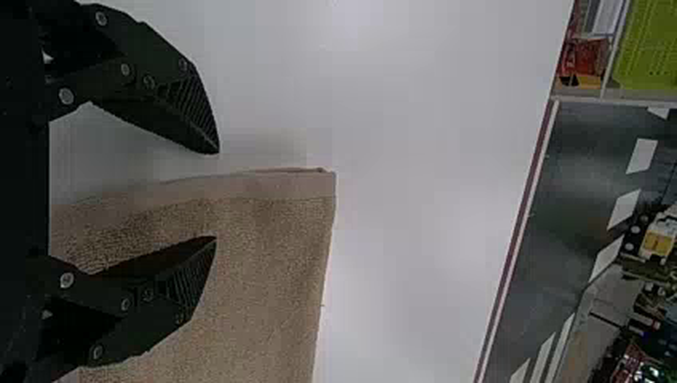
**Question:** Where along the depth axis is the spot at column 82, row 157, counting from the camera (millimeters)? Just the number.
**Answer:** 157

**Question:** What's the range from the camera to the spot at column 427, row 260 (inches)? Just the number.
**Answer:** 15.0

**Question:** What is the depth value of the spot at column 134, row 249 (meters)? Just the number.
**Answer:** 0.171

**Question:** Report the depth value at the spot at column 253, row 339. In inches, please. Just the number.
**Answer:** 9.4

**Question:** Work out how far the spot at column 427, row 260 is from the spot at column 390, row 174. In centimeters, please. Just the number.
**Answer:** 13.3

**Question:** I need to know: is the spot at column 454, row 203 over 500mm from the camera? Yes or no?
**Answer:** No

